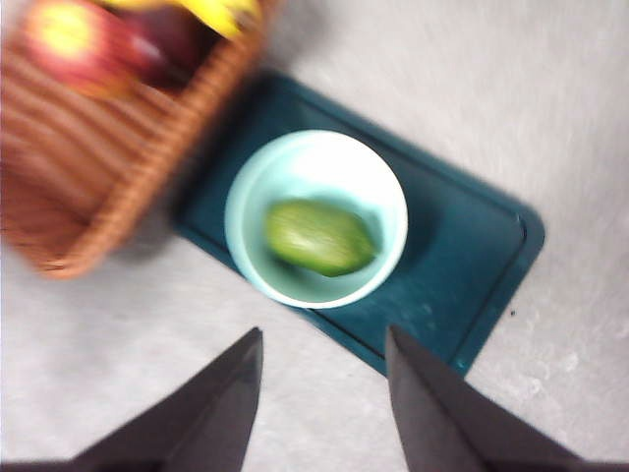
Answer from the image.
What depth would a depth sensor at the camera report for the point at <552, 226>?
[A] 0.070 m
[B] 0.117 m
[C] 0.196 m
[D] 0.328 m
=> D
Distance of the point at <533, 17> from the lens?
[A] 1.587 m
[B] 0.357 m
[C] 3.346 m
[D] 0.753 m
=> B
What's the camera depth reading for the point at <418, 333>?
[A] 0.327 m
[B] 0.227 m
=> A
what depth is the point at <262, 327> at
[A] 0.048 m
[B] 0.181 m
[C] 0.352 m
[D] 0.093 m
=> C
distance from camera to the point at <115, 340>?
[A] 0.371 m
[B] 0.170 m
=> A
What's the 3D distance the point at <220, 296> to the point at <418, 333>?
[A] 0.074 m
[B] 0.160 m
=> B
